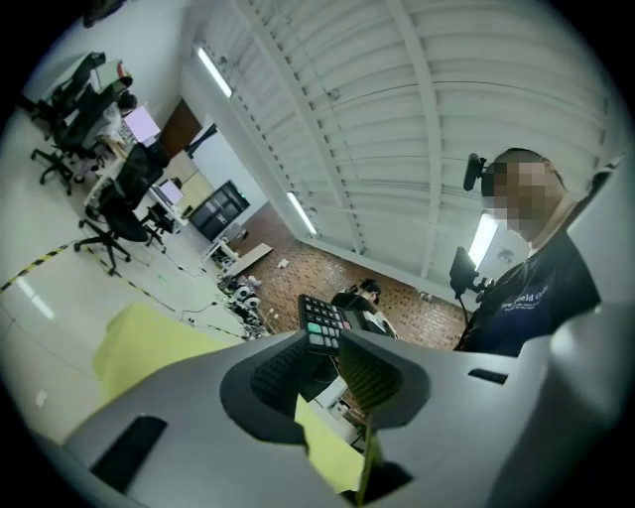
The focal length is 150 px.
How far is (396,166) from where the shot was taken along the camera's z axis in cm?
153.9

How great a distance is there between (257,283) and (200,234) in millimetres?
5168

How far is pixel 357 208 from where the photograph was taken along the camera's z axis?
102.12 inches

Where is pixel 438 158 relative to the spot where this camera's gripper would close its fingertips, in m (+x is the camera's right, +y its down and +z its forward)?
(1.068, -0.949, 0.917)

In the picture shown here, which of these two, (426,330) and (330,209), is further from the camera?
(330,209)

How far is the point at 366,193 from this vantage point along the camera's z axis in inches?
86.66

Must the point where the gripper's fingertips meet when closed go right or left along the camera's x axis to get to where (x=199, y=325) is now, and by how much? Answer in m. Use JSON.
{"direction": "left", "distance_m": 1.378}

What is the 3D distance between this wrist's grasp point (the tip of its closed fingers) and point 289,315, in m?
3.346

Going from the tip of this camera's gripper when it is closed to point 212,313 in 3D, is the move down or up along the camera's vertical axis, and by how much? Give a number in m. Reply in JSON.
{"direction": "down", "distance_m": 0.795}

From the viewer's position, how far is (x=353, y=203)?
2561 mm

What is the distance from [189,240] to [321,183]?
14.548 ft

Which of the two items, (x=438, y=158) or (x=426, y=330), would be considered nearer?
(x=438, y=158)

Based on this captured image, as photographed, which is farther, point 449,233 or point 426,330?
point 426,330

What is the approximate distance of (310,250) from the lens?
4260 mm

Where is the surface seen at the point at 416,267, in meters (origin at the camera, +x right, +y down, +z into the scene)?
(1.843, 0.232, 2.621)

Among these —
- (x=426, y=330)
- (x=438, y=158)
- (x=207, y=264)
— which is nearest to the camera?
(x=438, y=158)

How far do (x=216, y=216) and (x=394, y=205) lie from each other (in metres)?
8.324

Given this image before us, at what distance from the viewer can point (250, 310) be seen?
3.289 meters

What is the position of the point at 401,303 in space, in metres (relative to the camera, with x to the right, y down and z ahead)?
(1.399, 0.832, 2.371)

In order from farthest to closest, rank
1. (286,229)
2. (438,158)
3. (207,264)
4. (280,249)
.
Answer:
(286,229)
(280,249)
(207,264)
(438,158)

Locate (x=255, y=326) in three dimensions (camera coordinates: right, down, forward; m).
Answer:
(-1.221, 1.338, 2.524)

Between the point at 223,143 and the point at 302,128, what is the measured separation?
18.094 ft

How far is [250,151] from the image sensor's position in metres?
2.812

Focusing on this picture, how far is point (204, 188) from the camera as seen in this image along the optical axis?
4009 millimetres

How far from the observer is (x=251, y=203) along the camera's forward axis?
781.0 cm

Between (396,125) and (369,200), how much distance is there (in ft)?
3.952

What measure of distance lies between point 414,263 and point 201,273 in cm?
436.3
